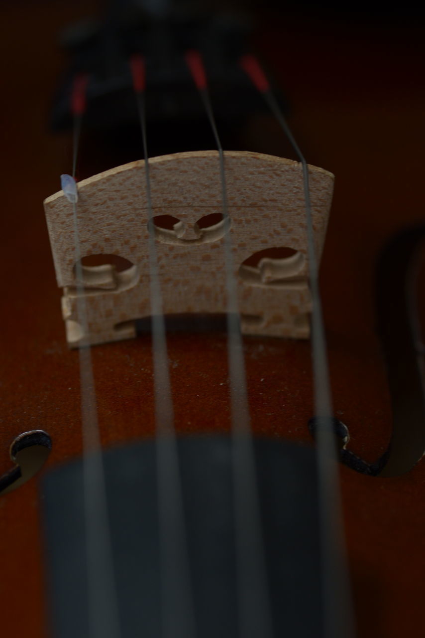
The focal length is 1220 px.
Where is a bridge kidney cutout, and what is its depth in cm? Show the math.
Pixel: (274, 268)
Opposite edges: (239, 270), (306, 266)
Span in the image = sqrt((306 - 239)^2 + (270 - 266)^2) = 67 px
True span: about 1.1 cm
Distance from the camera = focal length * true span / span in the image = 1220 * 1.1 / 67 = 20.0 cm
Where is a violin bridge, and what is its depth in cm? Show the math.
Pixel: (189, 242)
Opposite edges: (54, 257), (324, 227)
Span in the image = sqrt((324 - 54)^2 + (257 - 227)^2) = 272 px
True span: about 4.4 cm
Distance from the camera = focal length * true span / span in the image = 1220 * 4.4 / 272 = 19.7 cm
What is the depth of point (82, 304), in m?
0.201
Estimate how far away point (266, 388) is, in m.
0.191
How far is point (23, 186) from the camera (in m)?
0.259
